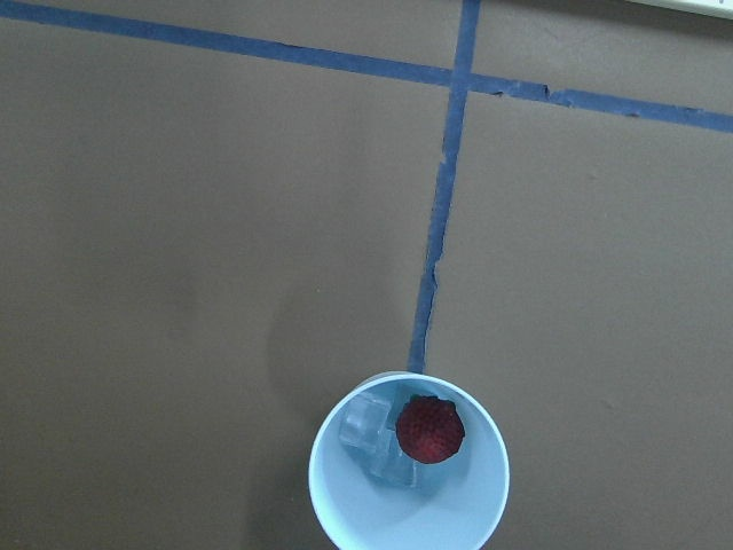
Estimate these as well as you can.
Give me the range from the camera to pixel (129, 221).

28.8 centimeters, roughly.

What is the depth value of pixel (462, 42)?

About 29.3 centimeters from the camera.

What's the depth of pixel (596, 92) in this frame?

About 29.3 centimeters from the camera.

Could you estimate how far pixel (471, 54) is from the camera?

I'd say 29.3 centimeters.

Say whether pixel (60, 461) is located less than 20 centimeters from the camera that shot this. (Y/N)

N.

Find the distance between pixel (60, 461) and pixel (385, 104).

Somewhere around 26.0 centimeters.

